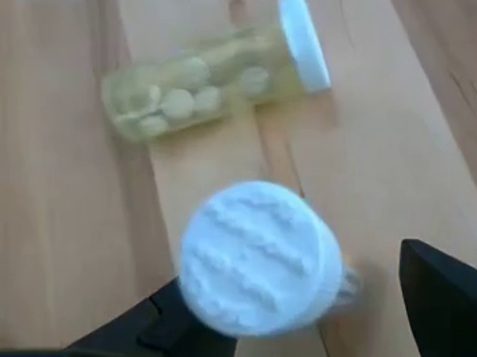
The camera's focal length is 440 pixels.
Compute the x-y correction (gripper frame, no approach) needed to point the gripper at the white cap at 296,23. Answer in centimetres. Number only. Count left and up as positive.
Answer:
0.8, 5.4
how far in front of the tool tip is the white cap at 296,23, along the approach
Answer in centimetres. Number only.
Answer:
3.1
